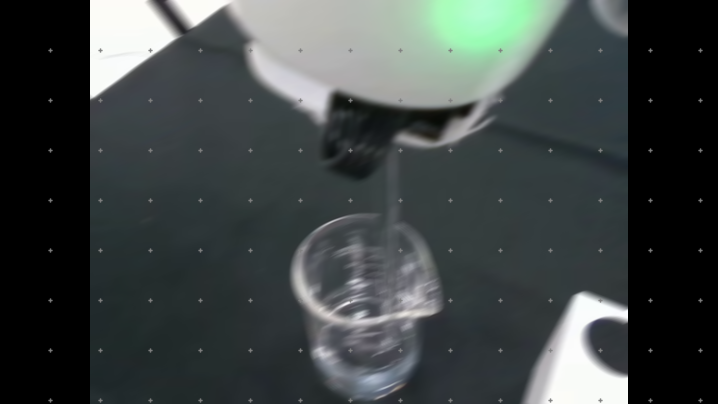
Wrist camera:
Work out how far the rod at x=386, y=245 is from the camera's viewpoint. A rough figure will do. 282 mm
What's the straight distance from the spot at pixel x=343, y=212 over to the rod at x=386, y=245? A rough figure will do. 124 mm
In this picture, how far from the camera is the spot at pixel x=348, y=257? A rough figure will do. 290 mm
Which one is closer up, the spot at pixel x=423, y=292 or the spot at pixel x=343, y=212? the spot at pixel x=423, y=292
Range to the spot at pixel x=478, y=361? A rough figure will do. 317 mm
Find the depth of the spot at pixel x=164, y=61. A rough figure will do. 558 mm
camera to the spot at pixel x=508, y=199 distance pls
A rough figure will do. 405 mm
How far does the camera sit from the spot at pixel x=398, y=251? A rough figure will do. 282 mm
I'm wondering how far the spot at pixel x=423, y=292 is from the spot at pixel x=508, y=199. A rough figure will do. 177 mm
